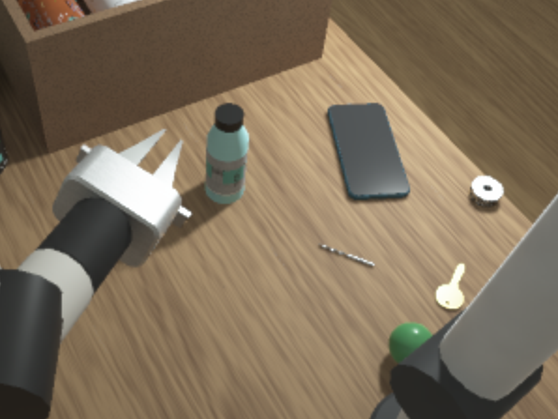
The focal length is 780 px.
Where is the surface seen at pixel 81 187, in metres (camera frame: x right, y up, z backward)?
(-0.147, 0.016, -0.571)

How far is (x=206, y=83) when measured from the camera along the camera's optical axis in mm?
954

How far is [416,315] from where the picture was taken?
813 millimetres

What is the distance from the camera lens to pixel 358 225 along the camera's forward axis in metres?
0.88

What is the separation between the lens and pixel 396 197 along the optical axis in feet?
2.96

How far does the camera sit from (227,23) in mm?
897

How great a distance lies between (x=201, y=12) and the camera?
33.93 inches

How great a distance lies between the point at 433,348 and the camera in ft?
1.91

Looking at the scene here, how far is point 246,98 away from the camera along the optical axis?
0.98 metres

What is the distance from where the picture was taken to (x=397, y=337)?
0.76 metres
